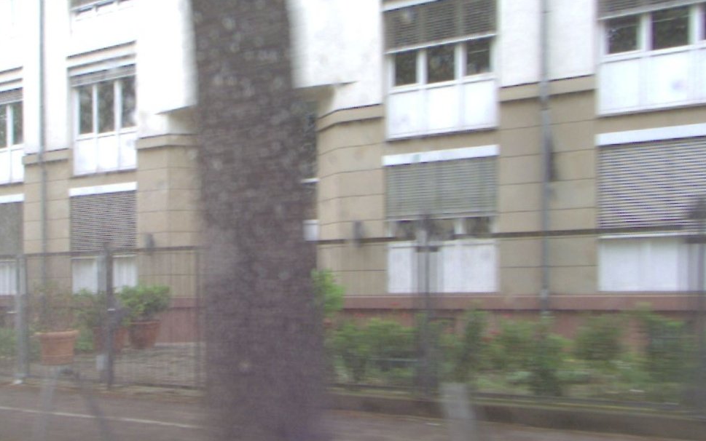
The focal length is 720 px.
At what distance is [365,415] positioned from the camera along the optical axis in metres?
8.01

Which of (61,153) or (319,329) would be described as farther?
(61,153)

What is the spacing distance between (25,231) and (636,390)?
49.6ft

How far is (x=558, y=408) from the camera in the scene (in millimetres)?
7689

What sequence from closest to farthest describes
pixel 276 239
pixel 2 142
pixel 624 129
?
pixel 276 239 → pixel 624 129 → pixel 2 142

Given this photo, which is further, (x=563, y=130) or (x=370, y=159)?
(x=370, y=159)

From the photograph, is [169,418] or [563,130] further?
[563,130]

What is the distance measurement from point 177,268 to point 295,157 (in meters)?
12.9

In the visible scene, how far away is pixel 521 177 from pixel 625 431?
7.02 metres

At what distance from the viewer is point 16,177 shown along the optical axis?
60.6 feet

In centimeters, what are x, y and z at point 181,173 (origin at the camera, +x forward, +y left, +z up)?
(1656, 402, 109)

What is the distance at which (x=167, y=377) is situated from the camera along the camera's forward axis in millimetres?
10736

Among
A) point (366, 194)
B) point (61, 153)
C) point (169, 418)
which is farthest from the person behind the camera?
point (61, 153)

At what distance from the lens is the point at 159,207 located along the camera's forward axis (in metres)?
16.5

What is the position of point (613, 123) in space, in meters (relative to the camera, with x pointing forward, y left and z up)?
(13.36, -4.30, 1.53)

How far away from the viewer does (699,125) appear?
42.4 feet

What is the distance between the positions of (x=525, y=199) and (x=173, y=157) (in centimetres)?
784

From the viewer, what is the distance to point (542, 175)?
13660 millimetres

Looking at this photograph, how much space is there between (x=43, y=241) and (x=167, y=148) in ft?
14.5

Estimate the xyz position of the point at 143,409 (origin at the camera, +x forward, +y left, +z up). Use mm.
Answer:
(8143, 2478, -2159)

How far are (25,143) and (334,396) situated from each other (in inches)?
746

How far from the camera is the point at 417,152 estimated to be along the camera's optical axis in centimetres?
1447

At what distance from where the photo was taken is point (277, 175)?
400 cm
